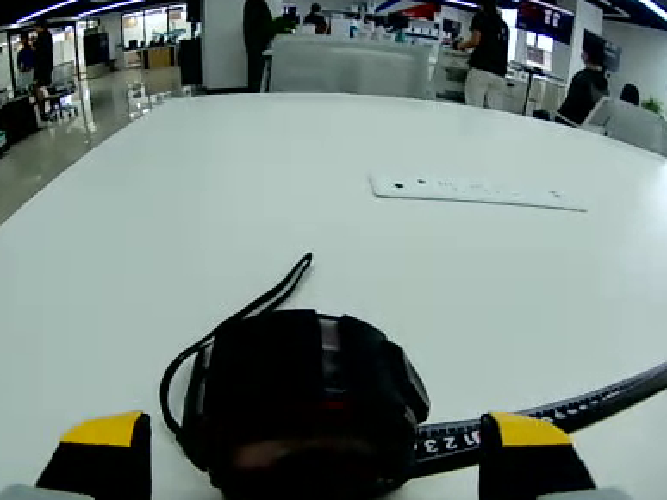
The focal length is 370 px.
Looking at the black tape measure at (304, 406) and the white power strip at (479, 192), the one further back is the white power strip.
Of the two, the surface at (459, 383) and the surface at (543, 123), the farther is the surface at (543, 123).
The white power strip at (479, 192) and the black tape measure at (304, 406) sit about 378 mm from each other.
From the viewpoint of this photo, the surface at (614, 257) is 307 mm away.
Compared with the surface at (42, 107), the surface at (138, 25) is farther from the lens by 1098 mm.
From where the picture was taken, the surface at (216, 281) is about 252 mm away.
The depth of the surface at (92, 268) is 254 mm.
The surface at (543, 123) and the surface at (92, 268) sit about 1092 mm from each other.
